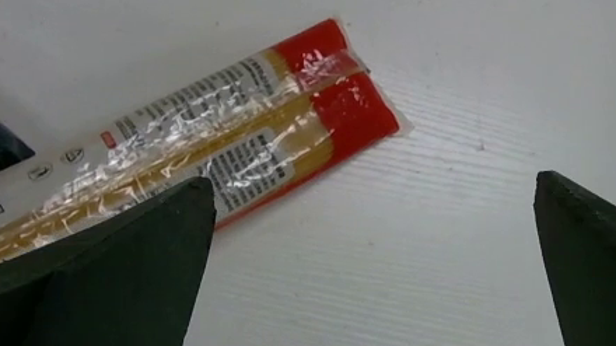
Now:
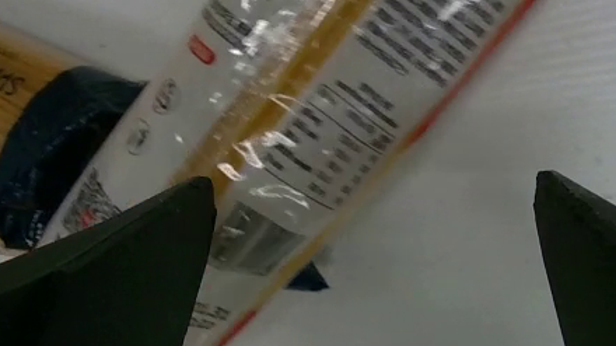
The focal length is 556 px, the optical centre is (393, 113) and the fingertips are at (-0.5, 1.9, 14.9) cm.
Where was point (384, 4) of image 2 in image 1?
[217, 157]
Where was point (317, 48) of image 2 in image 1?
[173, 164]
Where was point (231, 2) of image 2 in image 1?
[139, 124]
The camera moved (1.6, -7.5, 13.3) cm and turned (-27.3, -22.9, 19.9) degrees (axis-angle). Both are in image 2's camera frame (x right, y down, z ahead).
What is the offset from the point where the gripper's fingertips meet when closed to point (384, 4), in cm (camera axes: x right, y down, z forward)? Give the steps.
In image 1: (217, 157)
Lens distortion: small
With the camera's turn undone = (217, 157) rotated by (27.3, 22.9, -19.9) degrees = (419, -93)
Parallax in y = -93 − 4 = -97 px
Pixels from centre = -93 − 113 = -206 px
Depth = (focal length × move down − pixels from centre × move ahead) / parallax = (556 × (-7.5) − (-206) × 13.3) / (-97) = (-4170 − (-2739.8)) / (-97) = -1430.2 / (-97) = 14.7 cm
Right of the camera = (x − centre x) × depth / focal length = (384 − 393) × 14.7 / 556 = -0.2 cm
Down from the camera = (y − centre y) × depth / focal length = (4 − 113) × 14.7 / 556 = -2.9 cm
From the fingertips = (right, down, depth) − fingertips = (-0.2, -2.9, 14.7) − (-0.5, 1.9, 14.9) = (0.3, -4.8, -0.2) cm
Between the fingers? no
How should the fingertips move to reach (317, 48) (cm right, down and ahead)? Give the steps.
In image 1: (173, 164)
Lens distortion: small
With the camera's turn undone = (173, 164) rotated by (27.3, 22.9, -19.9) degrees = (384, -70)
Parallax in y = -70 − 48 = -118 px
Pixels from centre = -70 − 113 = -183 px
Depth = (focal length × move down − pixels from centre × move ahead) / parallax = (556 × (-7.5) − (-183) × 13.3) / (-118) = (-4170 − (-2433.9)) / (-118) = -1736.1 / (-118) = 14.7 cm
Right of the camera = (x − centre x) × depth / focal length = (317 − 393) × 14.7 / 556 = -2.0 cm
Down from the camera = (y − centre y) × depth / focal length = (48 − 113) × 14.7 / 556 = -1.7 cm
From the fingertips = (right, down, depth) − fingertips = (-2.0, -1.7, 14.7) − (-0.5, 1.9, 14.9) = (-1.5, -3.6, -0.2) cm
Between the fingers? no
